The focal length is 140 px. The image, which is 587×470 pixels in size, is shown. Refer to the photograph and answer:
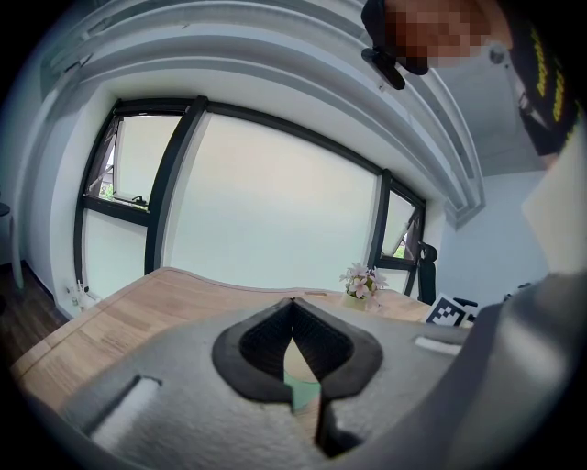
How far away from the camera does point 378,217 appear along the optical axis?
3.823 feet

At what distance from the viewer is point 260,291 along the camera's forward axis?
51.0cm

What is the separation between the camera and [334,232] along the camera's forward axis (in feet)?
3.568

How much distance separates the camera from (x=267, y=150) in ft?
2.912

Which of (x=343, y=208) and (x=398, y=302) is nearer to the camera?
(x=398, y=302)

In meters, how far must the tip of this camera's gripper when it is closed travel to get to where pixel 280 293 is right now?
0.473

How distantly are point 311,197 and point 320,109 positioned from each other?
0.600 meters

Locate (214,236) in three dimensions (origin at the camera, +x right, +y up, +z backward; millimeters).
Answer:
(-518, -18, -819)

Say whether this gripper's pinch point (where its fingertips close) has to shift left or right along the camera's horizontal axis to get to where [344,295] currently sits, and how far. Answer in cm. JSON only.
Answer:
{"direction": "right", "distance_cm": 18.5}

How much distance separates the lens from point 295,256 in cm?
99.6

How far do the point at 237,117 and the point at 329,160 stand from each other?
787 millimetres

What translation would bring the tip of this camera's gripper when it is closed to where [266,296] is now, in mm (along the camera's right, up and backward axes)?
(-114, -180, -378)

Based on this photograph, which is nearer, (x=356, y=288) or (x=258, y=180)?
(x=356, y=288)

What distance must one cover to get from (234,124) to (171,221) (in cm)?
80.0

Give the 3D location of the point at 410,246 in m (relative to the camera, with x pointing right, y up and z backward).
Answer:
(1.576, -0.175, -1.566)

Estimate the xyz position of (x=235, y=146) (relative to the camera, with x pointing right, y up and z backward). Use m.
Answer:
(-0.408, 0.600, -0.819)

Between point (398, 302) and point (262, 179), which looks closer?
point (398, 302)

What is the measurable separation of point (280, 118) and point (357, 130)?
21.82 inches

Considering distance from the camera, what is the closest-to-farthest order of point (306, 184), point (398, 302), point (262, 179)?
point (398, 302), point (262, 179), point (306, 184)

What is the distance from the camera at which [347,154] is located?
3.391 ft

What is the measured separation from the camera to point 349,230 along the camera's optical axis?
1.137 meters

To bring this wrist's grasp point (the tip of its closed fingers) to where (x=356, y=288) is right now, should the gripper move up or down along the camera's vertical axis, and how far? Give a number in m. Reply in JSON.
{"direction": "down", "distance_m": 0.137}

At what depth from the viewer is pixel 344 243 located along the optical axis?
3.697 ft

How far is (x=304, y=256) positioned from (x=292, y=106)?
1.039 m

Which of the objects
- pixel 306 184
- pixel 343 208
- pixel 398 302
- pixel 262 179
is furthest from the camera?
pixel 343 208

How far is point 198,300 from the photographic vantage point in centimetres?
33.5

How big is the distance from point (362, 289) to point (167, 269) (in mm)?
750
